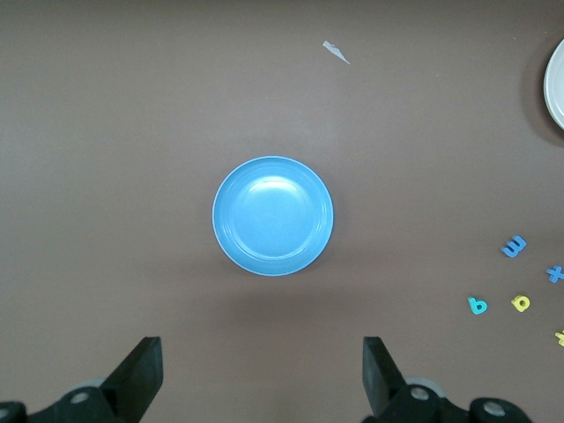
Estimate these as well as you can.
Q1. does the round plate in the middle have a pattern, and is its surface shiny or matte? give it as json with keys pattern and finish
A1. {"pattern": "none, plain", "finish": "shiny"}

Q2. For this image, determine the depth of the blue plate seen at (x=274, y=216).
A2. 0.57 m, roughly.

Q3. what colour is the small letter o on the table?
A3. yellow

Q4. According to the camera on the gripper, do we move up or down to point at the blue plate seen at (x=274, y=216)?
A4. Up.

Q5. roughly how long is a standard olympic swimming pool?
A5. an olympic swimming pool is 50 metres long.

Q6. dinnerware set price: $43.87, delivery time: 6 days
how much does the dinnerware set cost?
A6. $43.87

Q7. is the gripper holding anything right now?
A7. no, nothing

